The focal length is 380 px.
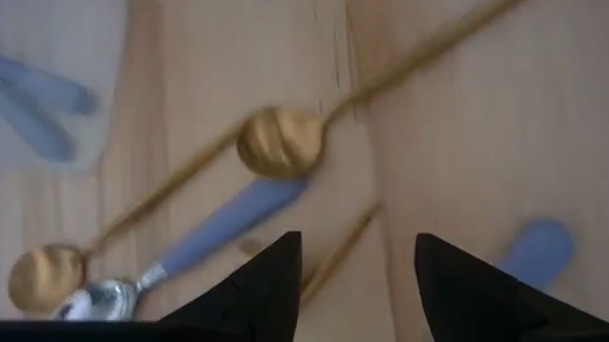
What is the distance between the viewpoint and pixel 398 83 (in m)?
0.17

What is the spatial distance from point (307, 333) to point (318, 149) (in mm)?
85

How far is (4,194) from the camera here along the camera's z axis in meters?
0.26

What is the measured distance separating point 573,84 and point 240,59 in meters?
0.16

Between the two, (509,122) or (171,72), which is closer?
(509,122)

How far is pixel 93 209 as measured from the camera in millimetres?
231

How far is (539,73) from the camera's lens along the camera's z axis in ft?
0.49

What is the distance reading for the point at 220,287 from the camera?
0.07 m

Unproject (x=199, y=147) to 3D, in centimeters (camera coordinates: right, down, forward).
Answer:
(-5.6, -1.3, 20.8)

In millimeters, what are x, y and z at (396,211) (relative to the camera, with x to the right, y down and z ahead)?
(41, 18, 165)

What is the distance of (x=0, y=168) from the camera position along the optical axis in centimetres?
26.6

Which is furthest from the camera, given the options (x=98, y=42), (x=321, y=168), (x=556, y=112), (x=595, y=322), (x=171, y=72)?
(x=98, y=42)

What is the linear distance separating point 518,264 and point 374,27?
123 mm

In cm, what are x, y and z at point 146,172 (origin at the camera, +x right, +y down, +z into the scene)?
(-8.9, 0.1, 22.0)

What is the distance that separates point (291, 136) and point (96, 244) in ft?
0.46

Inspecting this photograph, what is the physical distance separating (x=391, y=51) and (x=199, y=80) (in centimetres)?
10.6

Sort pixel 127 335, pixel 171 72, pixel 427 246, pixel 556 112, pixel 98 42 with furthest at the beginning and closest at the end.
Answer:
pixel 98 42, pixel 171 72, pixel 556 112, pixel 427 246, pixel 127 335

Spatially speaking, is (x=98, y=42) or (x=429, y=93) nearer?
(x=429, y=93)

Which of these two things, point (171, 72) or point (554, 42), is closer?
point (554, 42)

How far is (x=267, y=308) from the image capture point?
6.5 cm

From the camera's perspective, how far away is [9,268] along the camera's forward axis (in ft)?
0.82

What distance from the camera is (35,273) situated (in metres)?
0.22

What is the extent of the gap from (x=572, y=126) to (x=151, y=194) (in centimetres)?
20.7
